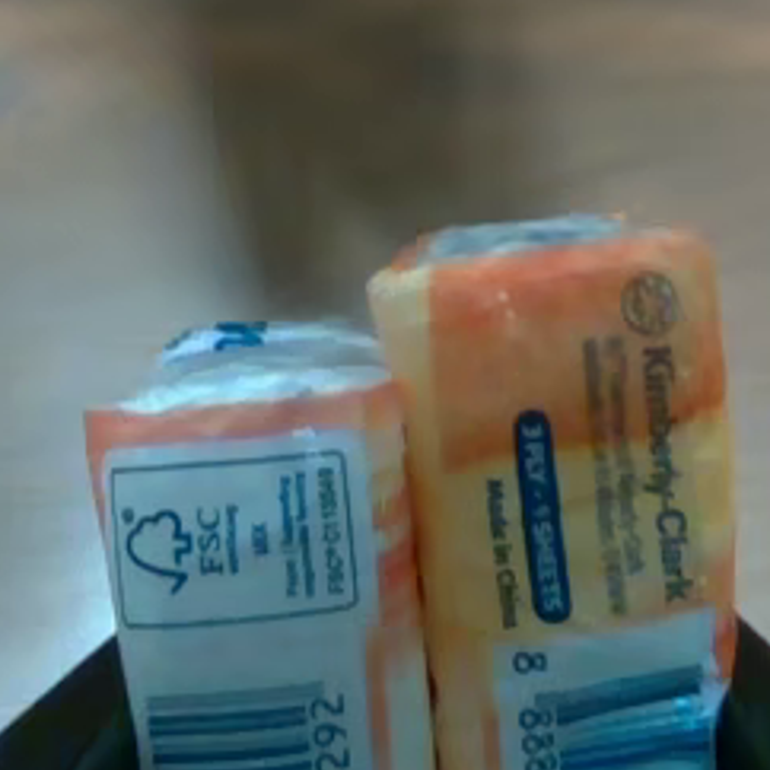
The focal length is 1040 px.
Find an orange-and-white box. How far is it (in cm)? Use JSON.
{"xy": [249, 491], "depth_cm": 7.0}
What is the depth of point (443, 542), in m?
0.073
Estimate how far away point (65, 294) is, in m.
0.187
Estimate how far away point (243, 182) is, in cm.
18.8
